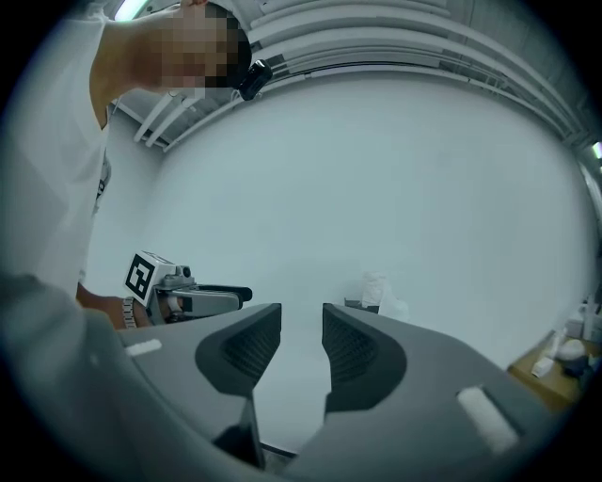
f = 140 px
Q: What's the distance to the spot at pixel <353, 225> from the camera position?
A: Seen from the camera, the spot at pixel <353, 225> lies at a depth of 483 millimeters.
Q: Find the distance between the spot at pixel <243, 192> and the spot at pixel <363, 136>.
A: The distance of the spot at pixel <243, 192> from the spot at pixel <363, 136> is about 643 millimeters.
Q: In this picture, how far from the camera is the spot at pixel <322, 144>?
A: The distance from the camera to the spot at pixel <322, 144> is 596 millimeters.
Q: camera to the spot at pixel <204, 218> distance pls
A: The camera sees the spot at pixel <204, 218> at a depth of 739 millimeters.
